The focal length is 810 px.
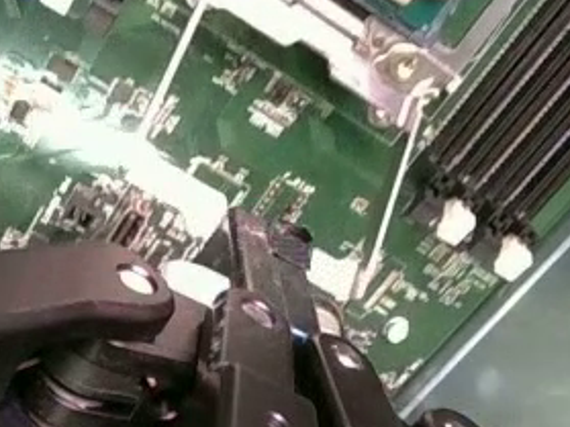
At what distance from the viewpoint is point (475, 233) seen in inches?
8.72

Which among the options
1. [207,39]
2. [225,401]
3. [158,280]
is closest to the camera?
[225,401]

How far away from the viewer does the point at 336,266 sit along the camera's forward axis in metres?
0.239

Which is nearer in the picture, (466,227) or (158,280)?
(158,280)

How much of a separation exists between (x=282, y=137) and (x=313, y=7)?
0.036 meters

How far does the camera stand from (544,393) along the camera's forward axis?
0.698ft

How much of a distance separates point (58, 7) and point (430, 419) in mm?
121

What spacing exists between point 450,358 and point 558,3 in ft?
0.343

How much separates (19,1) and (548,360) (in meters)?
0.163

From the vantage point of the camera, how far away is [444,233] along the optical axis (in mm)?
217

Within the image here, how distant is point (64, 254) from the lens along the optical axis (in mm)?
110

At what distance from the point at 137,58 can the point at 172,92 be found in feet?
0.041

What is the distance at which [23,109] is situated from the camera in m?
0.208

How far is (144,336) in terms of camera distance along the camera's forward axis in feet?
0.368

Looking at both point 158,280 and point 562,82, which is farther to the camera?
point 562,82

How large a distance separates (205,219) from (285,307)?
94 millimetres

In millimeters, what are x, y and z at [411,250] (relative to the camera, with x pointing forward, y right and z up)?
(240, 36, -11)

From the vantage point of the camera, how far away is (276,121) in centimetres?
21.9

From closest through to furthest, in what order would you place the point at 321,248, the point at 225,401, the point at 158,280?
the point at 225,401
the point at 158,280
the point at 321,248

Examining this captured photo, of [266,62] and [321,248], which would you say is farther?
[321,248]

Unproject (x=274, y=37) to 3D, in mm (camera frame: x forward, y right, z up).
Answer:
(195, -3, 40)

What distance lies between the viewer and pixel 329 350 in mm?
135

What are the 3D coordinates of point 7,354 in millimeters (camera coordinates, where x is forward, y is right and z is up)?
(92, -33, -17)
